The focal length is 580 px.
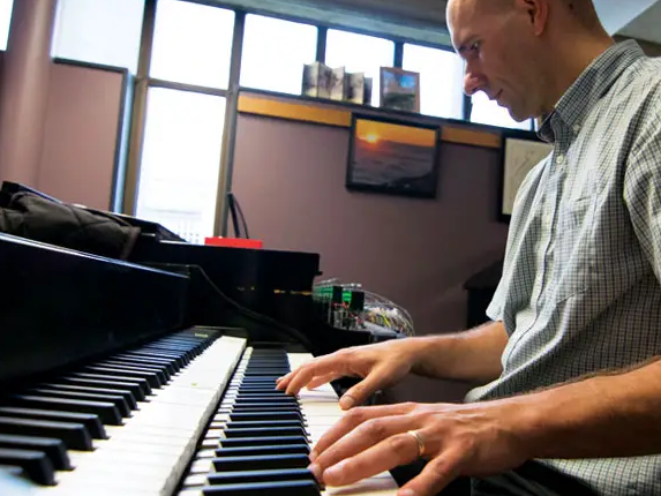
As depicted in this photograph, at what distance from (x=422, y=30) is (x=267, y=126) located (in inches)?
49.4

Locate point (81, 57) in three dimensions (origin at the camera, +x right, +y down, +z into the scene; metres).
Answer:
(-1.44, -1.14, 3.68)

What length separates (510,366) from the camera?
95 centimetres

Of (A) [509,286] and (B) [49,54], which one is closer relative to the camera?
(A) [509,286]

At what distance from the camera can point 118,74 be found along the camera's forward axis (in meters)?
3.55

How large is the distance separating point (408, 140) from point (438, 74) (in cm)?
71

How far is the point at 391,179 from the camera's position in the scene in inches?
146

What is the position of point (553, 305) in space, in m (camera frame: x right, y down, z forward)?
(0.34, 0.09, 0.84)

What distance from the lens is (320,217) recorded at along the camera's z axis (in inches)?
144

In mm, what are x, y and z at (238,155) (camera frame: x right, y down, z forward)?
(-539, -566, 3626)

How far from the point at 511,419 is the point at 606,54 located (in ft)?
2.28

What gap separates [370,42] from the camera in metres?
4.05

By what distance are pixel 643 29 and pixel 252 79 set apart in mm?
2658

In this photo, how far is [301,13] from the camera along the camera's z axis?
12.6 feet

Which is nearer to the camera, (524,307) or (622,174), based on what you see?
(622,174)

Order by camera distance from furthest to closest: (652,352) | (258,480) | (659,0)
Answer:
(659,0)
(652,352)
(258,480)

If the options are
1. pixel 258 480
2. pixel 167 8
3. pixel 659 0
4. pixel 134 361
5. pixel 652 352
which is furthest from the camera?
pixel 167 8

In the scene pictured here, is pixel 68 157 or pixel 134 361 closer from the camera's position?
pixel 134 361

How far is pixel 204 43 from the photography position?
3.86 metres

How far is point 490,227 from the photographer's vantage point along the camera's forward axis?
150 inches

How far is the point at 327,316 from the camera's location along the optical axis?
212 cm

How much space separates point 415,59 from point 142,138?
1.90m

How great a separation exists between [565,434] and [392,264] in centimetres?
316
